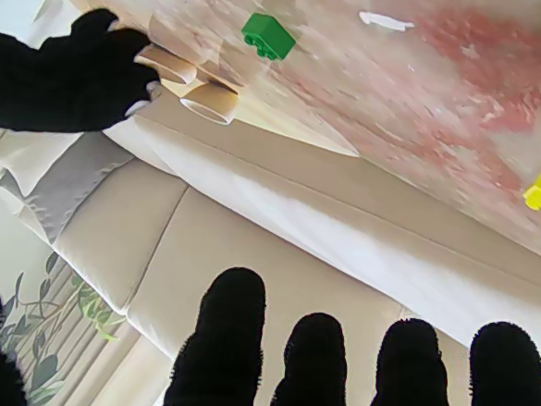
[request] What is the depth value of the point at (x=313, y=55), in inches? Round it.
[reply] 16
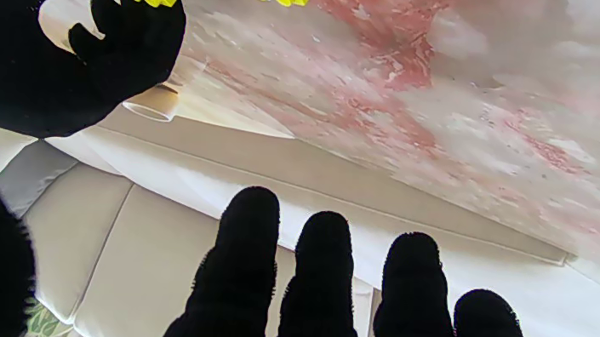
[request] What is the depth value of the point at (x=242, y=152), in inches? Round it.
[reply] 27
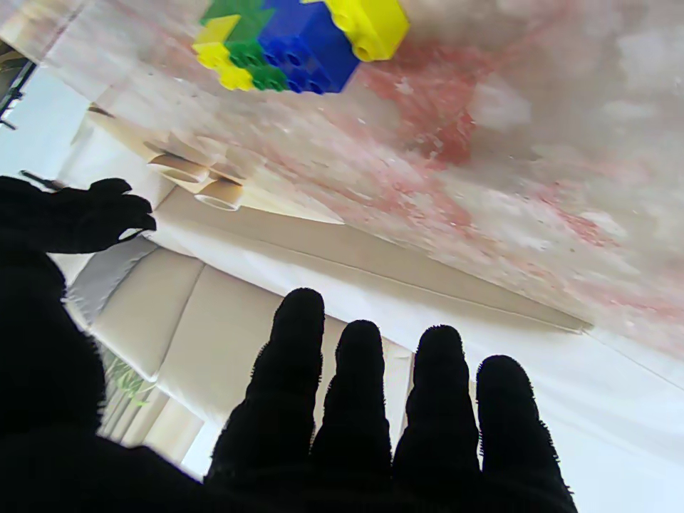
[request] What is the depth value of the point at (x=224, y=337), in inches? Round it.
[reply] 24
